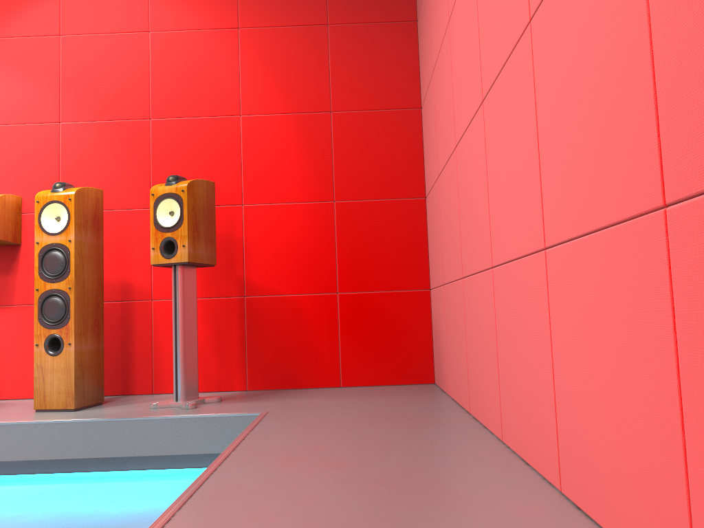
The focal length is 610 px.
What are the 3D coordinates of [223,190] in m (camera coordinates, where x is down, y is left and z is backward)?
(-0.40, 0.70, -3.33)

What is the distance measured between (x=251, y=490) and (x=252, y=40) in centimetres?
272

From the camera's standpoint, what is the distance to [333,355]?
3.25 metres

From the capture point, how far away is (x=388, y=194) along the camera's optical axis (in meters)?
3.32

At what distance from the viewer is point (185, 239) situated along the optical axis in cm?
272

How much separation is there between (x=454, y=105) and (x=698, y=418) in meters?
1.78

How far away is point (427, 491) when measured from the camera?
1288 millimetres

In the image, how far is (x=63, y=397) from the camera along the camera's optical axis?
271cm

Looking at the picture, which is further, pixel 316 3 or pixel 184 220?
pixel 316 3

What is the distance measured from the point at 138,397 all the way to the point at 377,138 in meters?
1.87

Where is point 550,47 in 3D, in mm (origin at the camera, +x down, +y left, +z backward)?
(-426, -391, -1201)

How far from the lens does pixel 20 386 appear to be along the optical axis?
325 cm

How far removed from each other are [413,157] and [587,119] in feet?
7.66

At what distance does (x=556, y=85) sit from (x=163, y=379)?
8.78 ft

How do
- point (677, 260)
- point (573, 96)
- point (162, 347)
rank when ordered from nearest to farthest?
point (677, 260)
point (573, 96)
point (162, 347)

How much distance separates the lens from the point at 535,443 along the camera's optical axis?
1.41 meters

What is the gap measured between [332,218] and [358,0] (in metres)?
1.25

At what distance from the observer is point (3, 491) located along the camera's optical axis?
237 centimetres

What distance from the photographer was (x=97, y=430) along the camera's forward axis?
2446 millimetres

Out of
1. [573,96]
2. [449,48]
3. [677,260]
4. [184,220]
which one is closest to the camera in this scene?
[677,260]

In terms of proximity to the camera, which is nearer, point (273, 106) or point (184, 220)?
point (184, 220)

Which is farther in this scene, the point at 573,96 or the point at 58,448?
the point at 58,448

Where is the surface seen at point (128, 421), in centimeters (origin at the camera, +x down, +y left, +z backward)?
(63, 90, -245)
